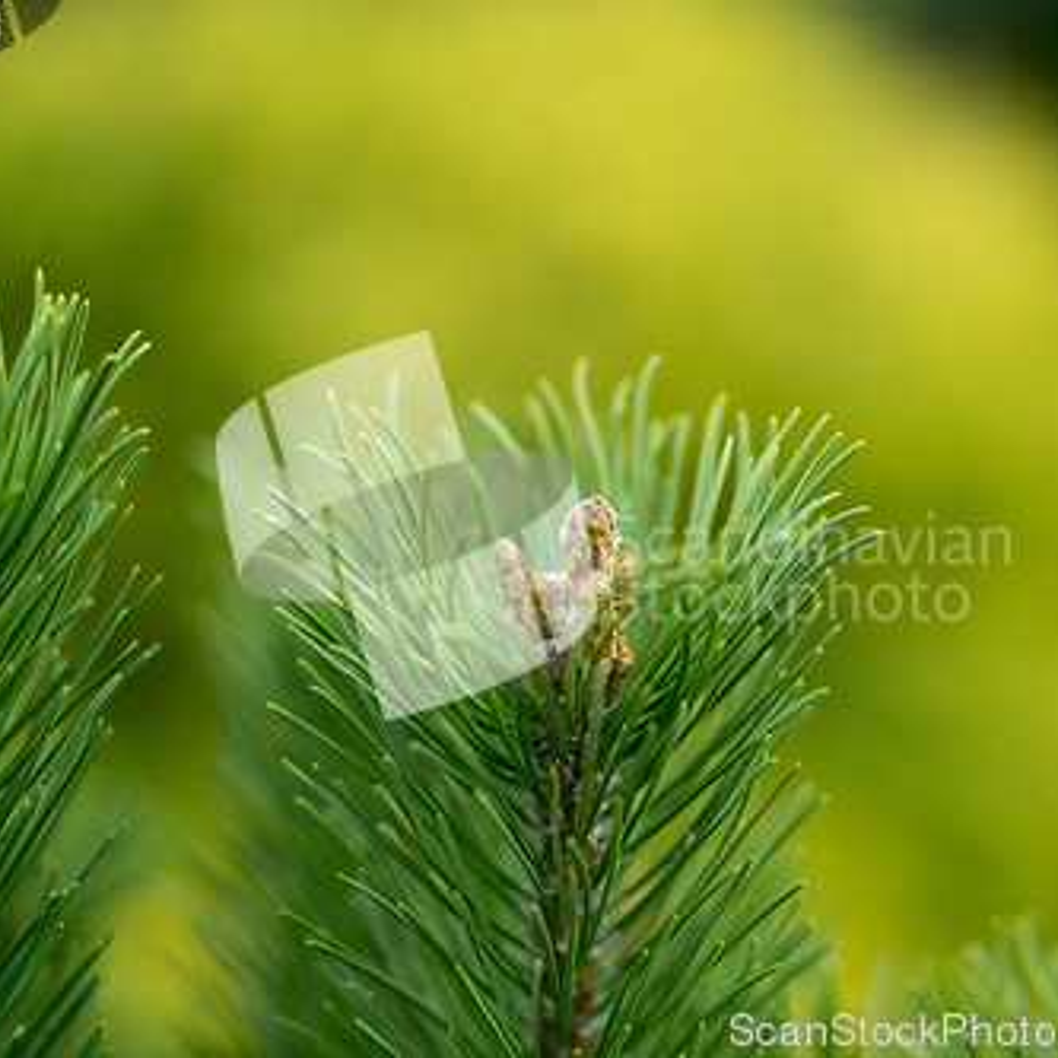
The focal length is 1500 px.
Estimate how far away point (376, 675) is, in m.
0.233
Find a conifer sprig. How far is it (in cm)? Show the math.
Pixel: (592, 767)
Edge pixels: (452, 1053), (770, 424)
Size in the image = √((770 - 452)² + (1053 - 424)²) = 705 px
Actual size ≈ 11.8 cm
Distance from the camera = focal length × actual size / size in the image = 1500 × 11.8 / 705 = 25.1 cm
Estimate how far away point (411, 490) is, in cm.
24.9
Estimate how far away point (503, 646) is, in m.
0.241
